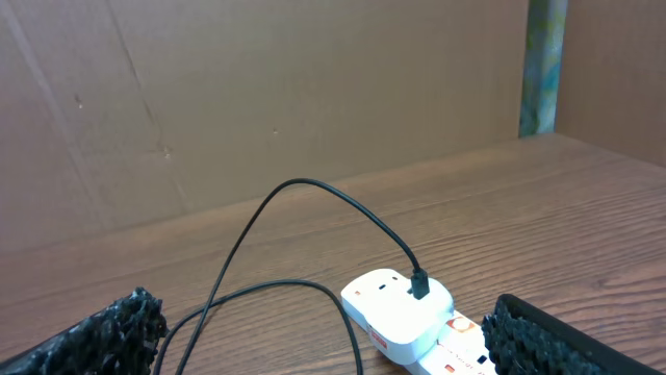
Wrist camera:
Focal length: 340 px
Which one is more in the foreground, the surface at (431, 146) or the surface at (624, 290)? -> the surface at (624, 290)
Find the depth of the surface at (543, 170). -> 0.550 metres
Give me the range from the camera to the surface at (194, 59). -> 0.541 metres
Can you see whether the surface at (194, 155) or the surface at (177, 253) is farther from the camera? -> the surface at (194, 155)
